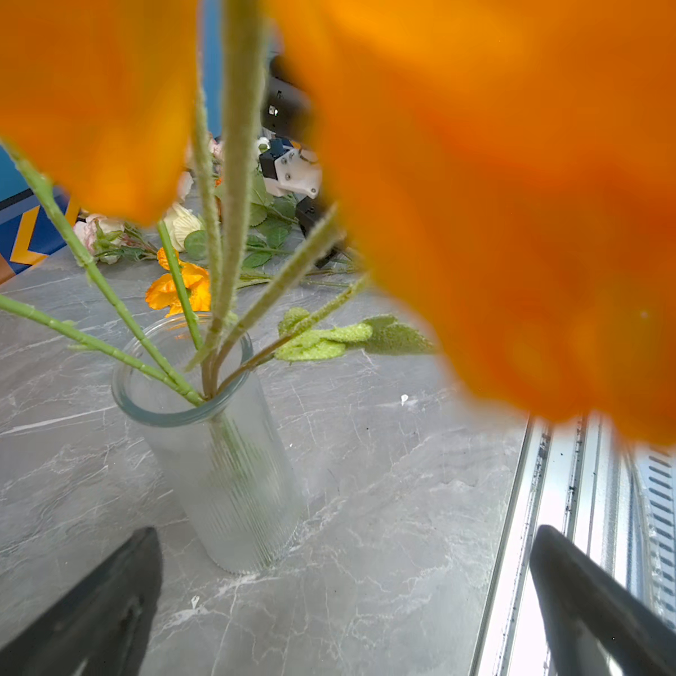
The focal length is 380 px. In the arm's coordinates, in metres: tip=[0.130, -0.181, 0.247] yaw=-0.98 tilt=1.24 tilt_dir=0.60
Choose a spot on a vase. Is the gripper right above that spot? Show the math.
Vase: pixel (216, 444)
Spot straight below the gripper: (348, 665)
Gap right in the image ≈ -0.064 m
Gap up in the image ≈ 0.066 m
Image right, in the arm's axes = (cos(yaw), sin(yaw)) = (cos(-0.98), sin(-0.98)) = (0.557, -0.830)
Image up, in the arm's axes = (-sin(yaw), cos(yaw)) = (0.830, 0.557)
Move = gap right * image right + gap up * image up = -0.064 * (0.557, -0.830) + 0.066 * (0.830, 0.557) = (0.019, 0.090) m
Target = tip + move = (0.130, -0.181) + (0.019, 0.090) = (0.149, -0.091) m
Length of the move = sqrt(0.019^2 + 0.090^2) = 0.092 m
Lined up (within 0.02 m)? 0.092 >= 0.02, so no
